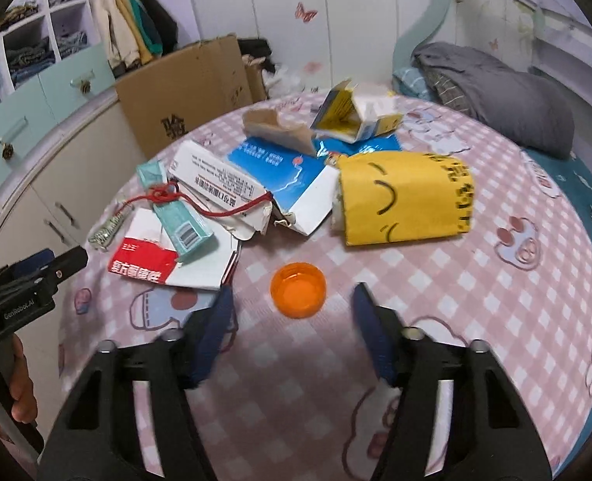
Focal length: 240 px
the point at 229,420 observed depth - 93mm
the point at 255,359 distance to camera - 114mm
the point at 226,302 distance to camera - 106mm
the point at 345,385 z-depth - 100mm
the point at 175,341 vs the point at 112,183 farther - the point at 112,183
